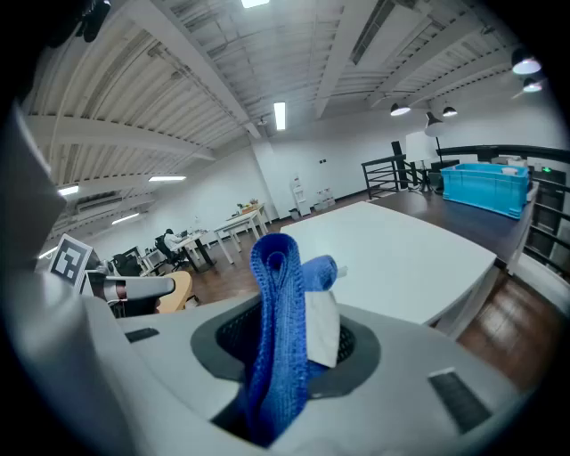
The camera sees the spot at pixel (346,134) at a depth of 324 cm.
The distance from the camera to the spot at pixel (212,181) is 389 cm.
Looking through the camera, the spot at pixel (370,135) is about 313 cm away.
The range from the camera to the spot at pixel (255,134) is 300 cm.
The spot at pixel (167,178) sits 263 cm from the camera.
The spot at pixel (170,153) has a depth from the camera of 248 cm.
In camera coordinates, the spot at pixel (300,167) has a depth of 365 cm.
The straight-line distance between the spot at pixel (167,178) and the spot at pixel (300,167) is 359 cm.
